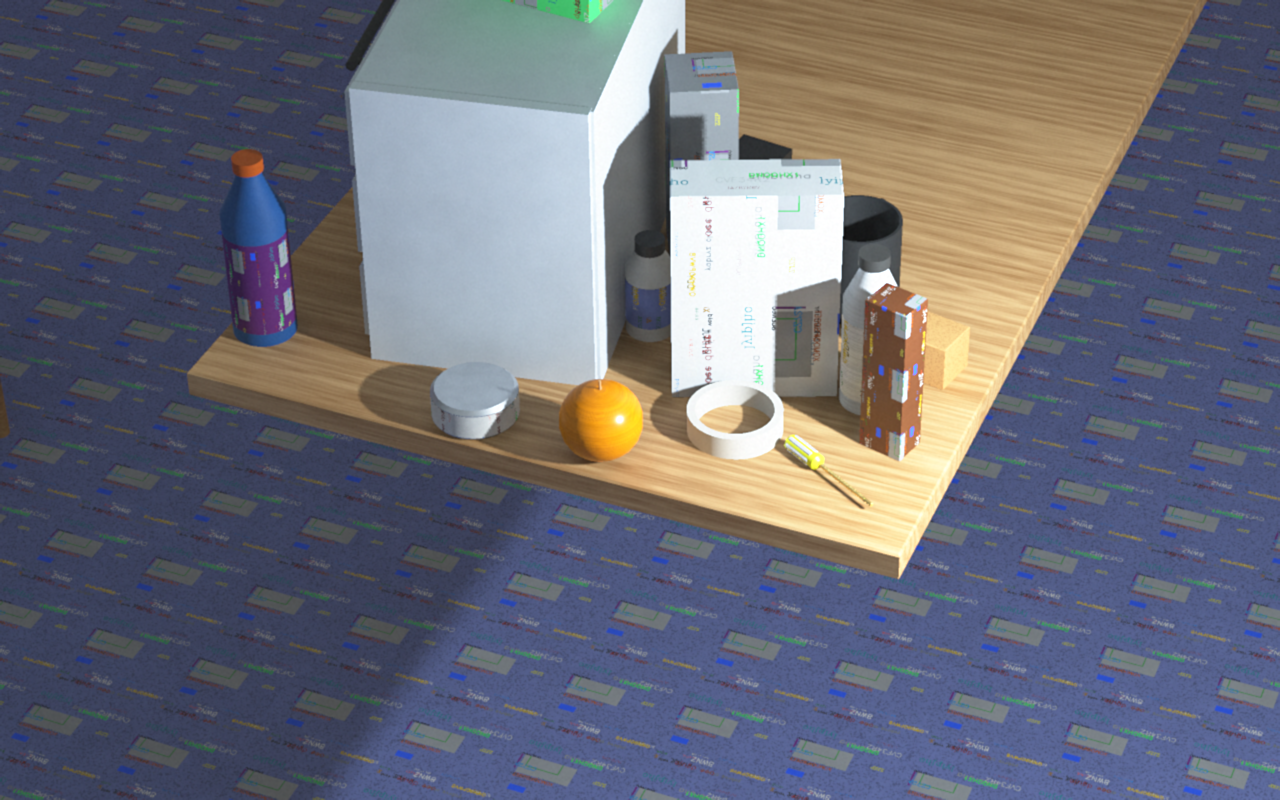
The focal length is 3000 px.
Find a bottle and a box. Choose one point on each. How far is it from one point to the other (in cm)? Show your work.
Bottle: at (257, 256), depth ≈ 291.4 cm
Box: at (893, 371), depth ≈ 276.8 cm
Difference across the image ≈ 61.6 cm
Depth difference = 291.4 − 276.8 = 14.6 cm
Total distance = √(difference across the image² + depth difference²) = √(61.6² + 14.6²) = 63.3 cm
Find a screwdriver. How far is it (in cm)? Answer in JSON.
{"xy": [816, 461], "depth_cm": 280.7}
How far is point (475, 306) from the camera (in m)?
2.894
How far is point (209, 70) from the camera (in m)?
5.166
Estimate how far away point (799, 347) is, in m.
2.869
